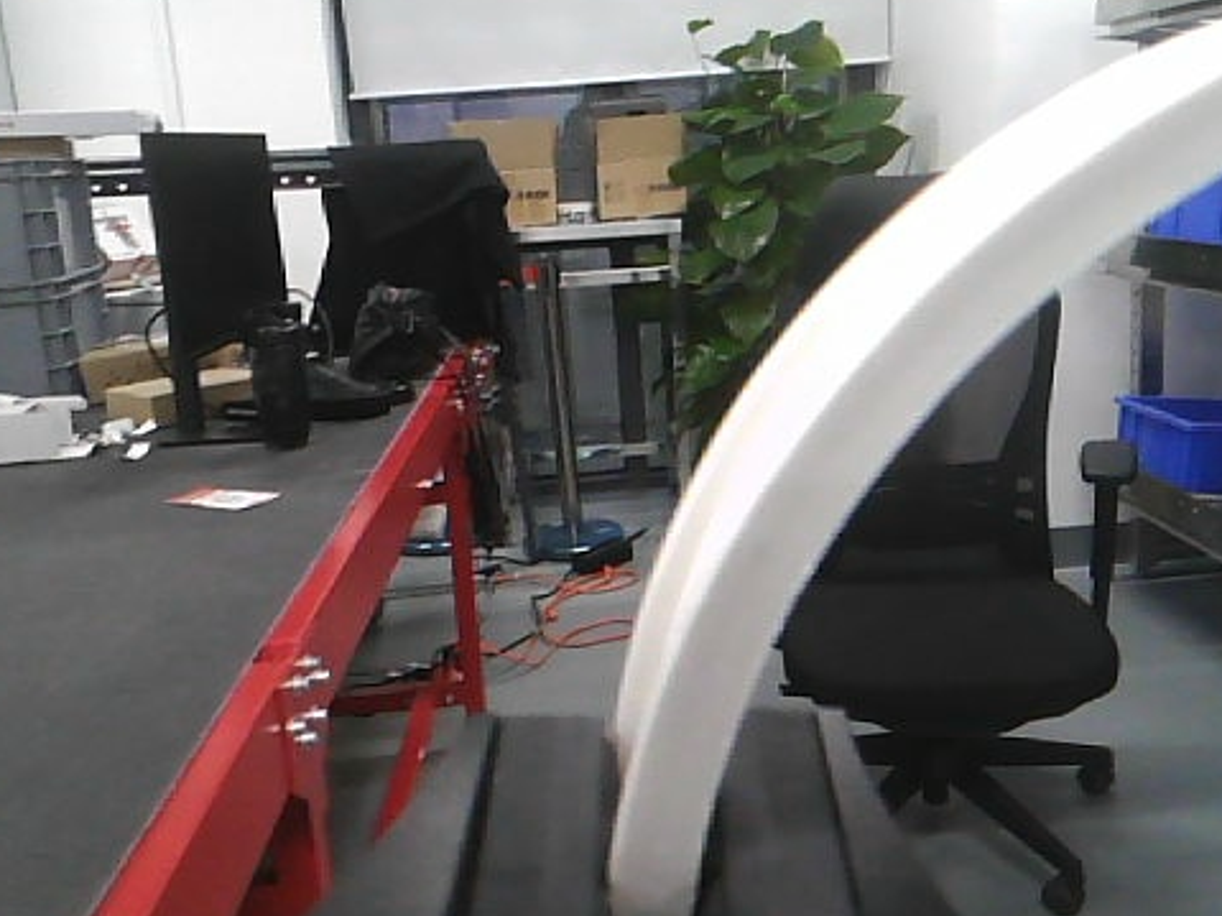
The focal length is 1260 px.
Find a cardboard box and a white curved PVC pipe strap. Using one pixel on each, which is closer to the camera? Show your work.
Cardboard box: pixel (646, 159), depth ≈ 352.7 cm
White curved PVC pipe strap: pixel (975, 251), depth ≈ 7.7 cm
Compare the depths: 7.7 < 352.7
Answer: white curved PVC pipe strap
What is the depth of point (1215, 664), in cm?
269.2
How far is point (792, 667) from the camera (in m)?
1.90
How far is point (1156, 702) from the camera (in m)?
2.54
